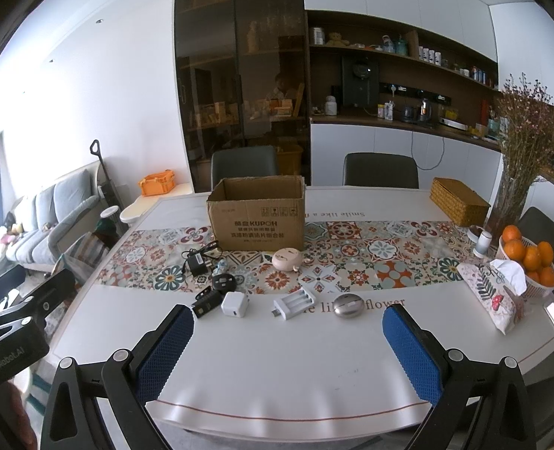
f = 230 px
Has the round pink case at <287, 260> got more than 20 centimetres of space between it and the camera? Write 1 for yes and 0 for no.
1
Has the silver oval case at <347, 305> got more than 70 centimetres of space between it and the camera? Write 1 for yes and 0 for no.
0
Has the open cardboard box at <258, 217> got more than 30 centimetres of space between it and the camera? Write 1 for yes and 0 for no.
1
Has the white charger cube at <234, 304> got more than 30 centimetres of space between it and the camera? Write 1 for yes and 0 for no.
1
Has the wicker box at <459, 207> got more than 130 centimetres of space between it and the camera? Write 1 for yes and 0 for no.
0
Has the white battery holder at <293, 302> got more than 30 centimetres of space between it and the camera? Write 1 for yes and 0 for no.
1
